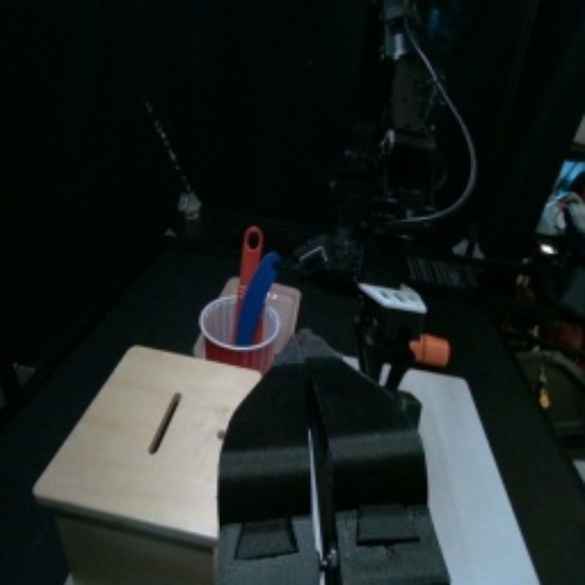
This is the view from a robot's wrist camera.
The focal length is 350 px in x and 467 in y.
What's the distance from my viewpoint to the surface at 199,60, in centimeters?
82.4
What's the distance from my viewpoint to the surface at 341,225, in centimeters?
70.7
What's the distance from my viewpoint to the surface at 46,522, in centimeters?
33.9
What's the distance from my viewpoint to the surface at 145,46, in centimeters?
67.9
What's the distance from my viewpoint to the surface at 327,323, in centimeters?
61.5
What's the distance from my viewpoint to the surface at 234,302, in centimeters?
45.7
